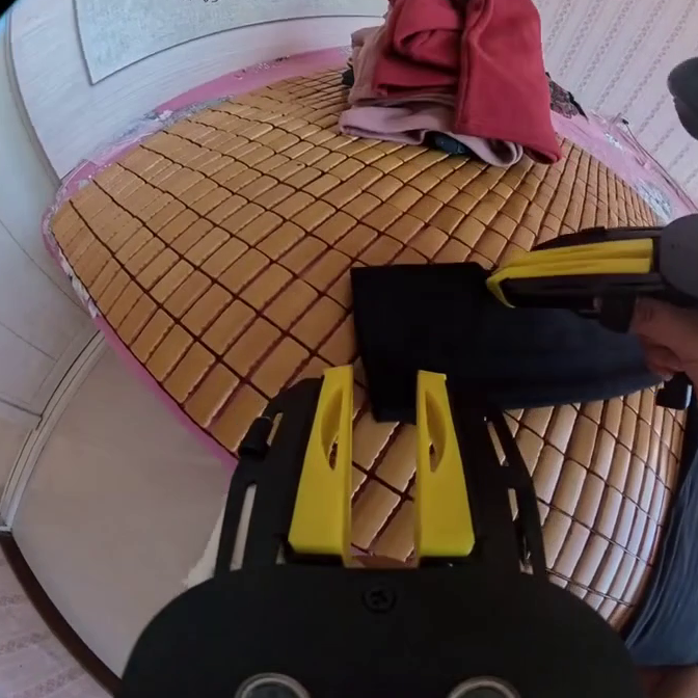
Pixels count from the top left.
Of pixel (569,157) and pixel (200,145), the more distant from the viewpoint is pixel (569,157).
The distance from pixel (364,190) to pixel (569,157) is 52.5 centimeters.
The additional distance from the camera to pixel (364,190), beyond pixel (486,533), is 22.9 centimeters.
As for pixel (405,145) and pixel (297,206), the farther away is pixel (405,145).
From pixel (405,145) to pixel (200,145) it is 27.4 centimeters.
